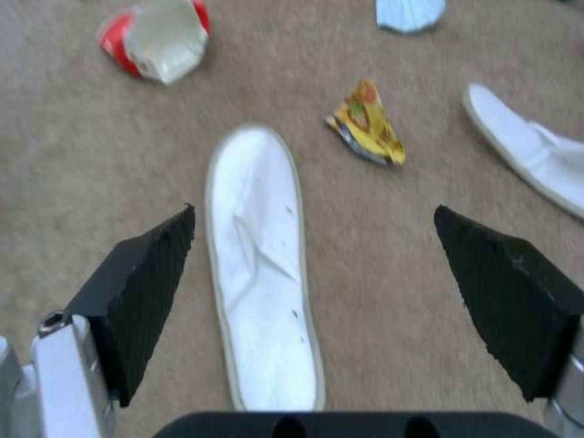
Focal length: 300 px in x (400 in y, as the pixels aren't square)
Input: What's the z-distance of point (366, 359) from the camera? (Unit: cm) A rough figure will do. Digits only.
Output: 30
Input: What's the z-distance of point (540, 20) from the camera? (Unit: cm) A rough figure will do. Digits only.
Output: 59
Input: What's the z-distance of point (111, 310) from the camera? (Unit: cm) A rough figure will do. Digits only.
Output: 7
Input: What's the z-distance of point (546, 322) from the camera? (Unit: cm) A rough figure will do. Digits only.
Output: 7
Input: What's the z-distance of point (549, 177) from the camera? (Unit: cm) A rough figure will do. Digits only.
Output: 40
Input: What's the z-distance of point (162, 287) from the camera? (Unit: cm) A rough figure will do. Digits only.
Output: 9
